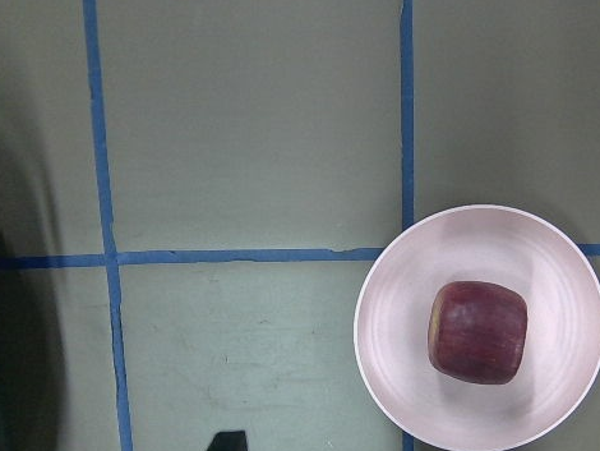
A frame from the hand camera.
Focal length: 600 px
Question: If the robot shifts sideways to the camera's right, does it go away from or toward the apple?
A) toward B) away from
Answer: A

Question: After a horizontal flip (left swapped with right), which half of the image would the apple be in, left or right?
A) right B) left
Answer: B

